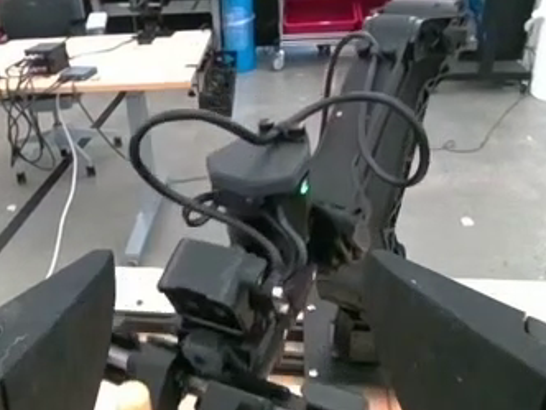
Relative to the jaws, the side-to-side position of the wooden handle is 3.8 centimetres to the left.
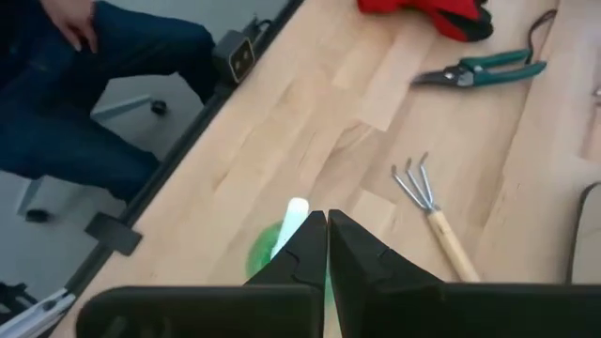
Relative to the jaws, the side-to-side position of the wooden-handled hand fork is 13.0 centimetres to the right.
